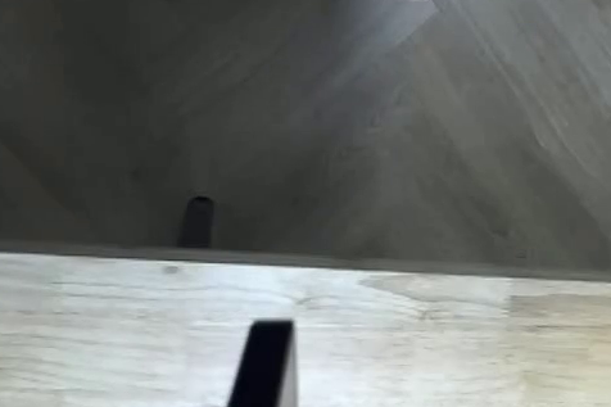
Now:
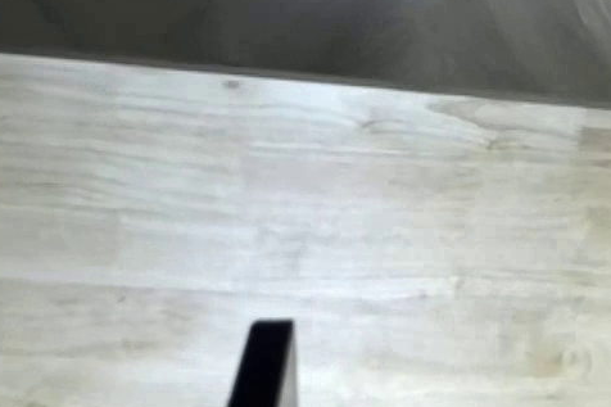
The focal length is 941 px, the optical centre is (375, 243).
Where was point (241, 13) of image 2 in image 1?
[209, 147]
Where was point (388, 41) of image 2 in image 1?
[351, 169]
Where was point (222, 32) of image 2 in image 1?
[190, 165]
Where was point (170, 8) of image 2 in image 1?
[139, 144]
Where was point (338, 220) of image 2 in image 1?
hidden
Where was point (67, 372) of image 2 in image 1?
out of view
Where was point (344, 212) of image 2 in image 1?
hidden
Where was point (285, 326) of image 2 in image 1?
on the gripper
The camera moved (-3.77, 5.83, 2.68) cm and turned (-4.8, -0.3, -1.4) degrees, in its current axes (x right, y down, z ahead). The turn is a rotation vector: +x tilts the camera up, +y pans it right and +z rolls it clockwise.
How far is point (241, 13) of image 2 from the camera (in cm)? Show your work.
In image 1: (209, 147)
Lens distortion: small
With the camera's turn undone = (209, 147) rotated by (4.8, 0.3, 1.4) degrees = (215, 63)
Disparity in y = 63 − 13 = 50 px
Pixels from centre = 63 − 243 = -180 px
Depth = (focal length × move down − pixels from centre × move ahead) ÷ disparity = (941 × 5.83 − (-180) × 2.68) ÷ 50 = (5486.03 − (-482.4)) ÷ 50 = 5968.43 ÷ 50 = 119.4 cm
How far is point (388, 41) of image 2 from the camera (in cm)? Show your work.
In image 1: (351, 169)
Lens distortion: small
With the camera's turn undone = (351, 169) rotated by (4.8, 0.3, 1.4) degrees = (359, 88)
Disparity in y = 88 − 41 = 47 px
Pixels from centre = 88 − 243 = -155 px
Depth = (focal length × move down − pixels from centre × move ahead) ÷ disparity = (941 × 5.83 − (-155) × 2.68) ÷ 47 = (5486.03 − (-415.4)) ÷ 47 = 5901.43 ÷ 47 = 125.6 cm
